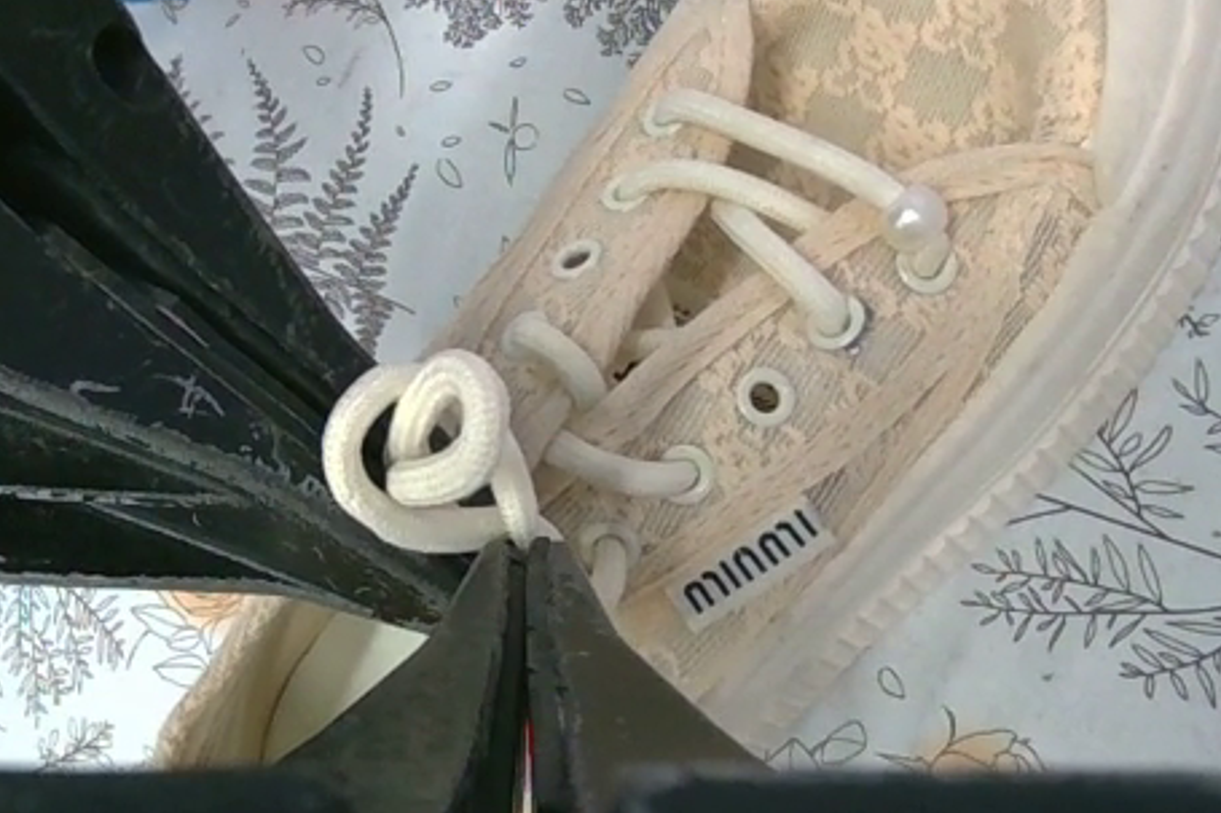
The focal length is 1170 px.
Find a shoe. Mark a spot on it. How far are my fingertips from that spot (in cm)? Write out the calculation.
Where the fingertips would meet: pixel (527, 569), depth ≈ 14.9 cm
Shoe: pixel (819, 312), depth ≈ 16.7 cm
Forward = object depth - fingertip depth = 16.7 - 14.9 = 1.8 cm
Right of the fingertips ≈ 4.2 cm
Down from the fingertips ≈ -3.5 cm
Straight-line distance = √(forward² + right² + down²) = √(1.8² + 4.2² + (-3.5)²) = 5.8 cm
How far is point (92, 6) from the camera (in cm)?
12.1
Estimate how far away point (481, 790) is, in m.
0.076
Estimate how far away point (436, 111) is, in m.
0.284
